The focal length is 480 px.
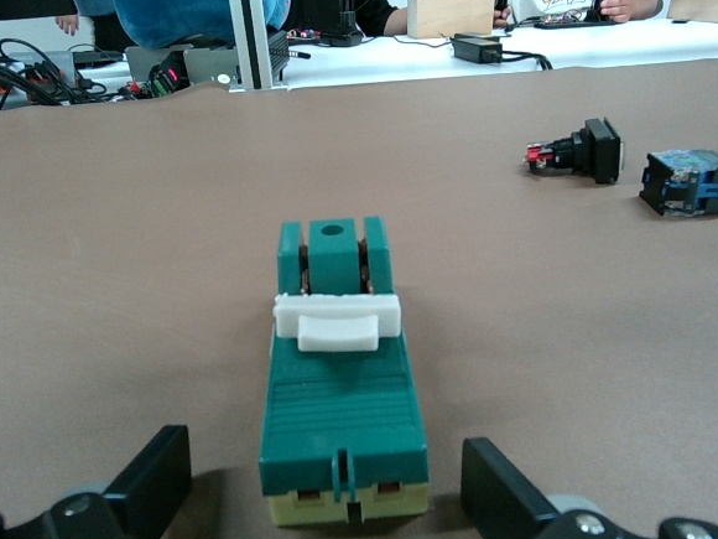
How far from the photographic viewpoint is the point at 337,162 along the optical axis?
0.395 m

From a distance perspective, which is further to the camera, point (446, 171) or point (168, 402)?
point (446, 171)

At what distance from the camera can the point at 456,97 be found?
578mm

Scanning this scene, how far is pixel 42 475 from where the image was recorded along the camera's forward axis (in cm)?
15.2

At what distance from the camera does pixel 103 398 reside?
18.0 cm

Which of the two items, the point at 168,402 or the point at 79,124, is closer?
the point at 168,402

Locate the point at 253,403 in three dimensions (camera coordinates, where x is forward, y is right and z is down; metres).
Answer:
(0.175, -0.039, 0.049)

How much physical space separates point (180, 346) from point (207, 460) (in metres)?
0.064

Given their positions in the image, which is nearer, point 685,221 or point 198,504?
point 198,504

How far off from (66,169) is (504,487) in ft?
1.442

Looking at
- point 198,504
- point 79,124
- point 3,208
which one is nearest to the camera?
point 198,504

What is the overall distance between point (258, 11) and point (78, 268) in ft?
1.513

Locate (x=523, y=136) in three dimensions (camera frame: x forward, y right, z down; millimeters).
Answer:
(431, 148, -119)

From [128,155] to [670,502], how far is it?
18.11 inches

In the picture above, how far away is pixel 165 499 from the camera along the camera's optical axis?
0.429ft

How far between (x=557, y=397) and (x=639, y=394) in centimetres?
2.9

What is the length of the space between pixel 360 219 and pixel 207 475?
18.6 centimetres

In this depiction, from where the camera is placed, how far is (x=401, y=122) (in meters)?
0.491

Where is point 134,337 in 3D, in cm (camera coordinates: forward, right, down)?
(21.0, -9.9, 3.0)

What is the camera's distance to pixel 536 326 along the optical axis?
204 millimetres

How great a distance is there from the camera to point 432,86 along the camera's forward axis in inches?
24.93

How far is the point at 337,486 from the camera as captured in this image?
116 millimetres

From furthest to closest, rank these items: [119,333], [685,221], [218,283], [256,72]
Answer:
1. [256,72]
2. [685,221]
3. [218,283]
4. [119,333]
